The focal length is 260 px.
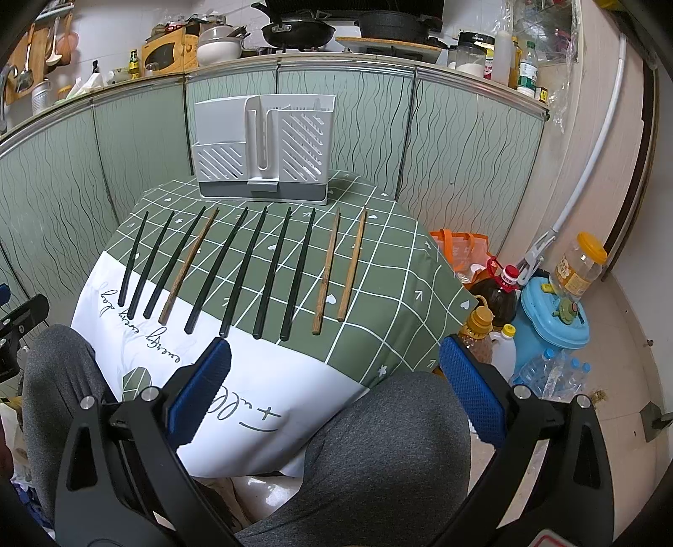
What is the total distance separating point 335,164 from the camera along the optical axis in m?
0.846

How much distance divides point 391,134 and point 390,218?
0.462 m

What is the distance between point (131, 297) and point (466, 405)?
1.127 ft

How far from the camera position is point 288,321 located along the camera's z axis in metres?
0.248

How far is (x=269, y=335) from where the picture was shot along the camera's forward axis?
0.234 meters

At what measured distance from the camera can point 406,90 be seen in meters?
0.622

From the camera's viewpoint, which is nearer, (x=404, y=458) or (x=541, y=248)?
(x=404, y=458)

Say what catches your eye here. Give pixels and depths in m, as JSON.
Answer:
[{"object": "holder", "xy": [263, 147], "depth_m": 0.375}, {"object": "chopsticks", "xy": [242, 269], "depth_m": 0.297}]

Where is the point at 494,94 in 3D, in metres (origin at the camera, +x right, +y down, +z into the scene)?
(0.480, -0.523, 0.527)

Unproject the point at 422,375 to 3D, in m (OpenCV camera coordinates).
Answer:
(0.089, 0.108, 0.234)

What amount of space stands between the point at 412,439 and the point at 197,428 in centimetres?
16.8

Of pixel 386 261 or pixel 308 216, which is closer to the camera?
pixel 386 261

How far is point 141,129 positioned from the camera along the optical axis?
0.655 m

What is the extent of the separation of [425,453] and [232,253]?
31.2 cm

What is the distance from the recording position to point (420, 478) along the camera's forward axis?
139mm

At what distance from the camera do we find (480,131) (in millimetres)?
616

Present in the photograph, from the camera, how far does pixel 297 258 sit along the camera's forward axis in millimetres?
322

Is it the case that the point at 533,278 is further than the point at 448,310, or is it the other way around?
the point at 533,278
